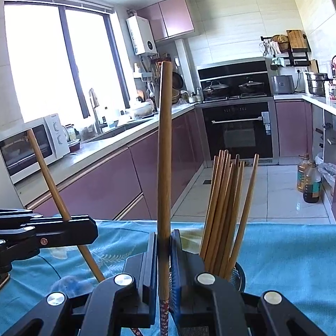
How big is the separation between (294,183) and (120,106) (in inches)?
80.14

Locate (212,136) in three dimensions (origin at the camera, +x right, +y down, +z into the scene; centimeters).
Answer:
(50.9, -37.0, 245.9)

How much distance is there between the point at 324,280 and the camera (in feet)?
0.727

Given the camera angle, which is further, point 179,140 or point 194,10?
point 194,10

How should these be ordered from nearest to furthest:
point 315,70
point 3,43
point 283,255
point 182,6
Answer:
1. point 283,255
2. point 3,43
3. point 315,70
4. point 182,6

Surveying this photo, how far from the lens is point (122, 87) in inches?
94.00

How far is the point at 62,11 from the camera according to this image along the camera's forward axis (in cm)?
147.3

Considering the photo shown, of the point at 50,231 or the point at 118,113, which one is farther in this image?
the point at 118,113

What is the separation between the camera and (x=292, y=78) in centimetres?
198.0

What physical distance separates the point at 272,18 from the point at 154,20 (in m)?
1.538

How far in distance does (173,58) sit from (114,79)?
0.952 m

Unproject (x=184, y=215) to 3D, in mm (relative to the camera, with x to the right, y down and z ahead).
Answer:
(143, 393, 1788)

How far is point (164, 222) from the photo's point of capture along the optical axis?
0.109 meters

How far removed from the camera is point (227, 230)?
219 mm

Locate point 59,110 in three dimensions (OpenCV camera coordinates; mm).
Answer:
(-884, -495, 1585)

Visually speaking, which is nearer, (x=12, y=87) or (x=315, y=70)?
(x=12, y=87)

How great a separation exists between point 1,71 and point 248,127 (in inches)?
90.52

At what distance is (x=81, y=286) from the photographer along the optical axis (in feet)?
1.065

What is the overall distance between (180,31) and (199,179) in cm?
184.3

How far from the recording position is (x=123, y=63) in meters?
2.296

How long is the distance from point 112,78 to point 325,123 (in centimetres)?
216.4

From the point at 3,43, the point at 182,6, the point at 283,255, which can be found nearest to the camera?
the point at 283,255

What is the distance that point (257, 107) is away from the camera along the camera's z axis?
2117 mm
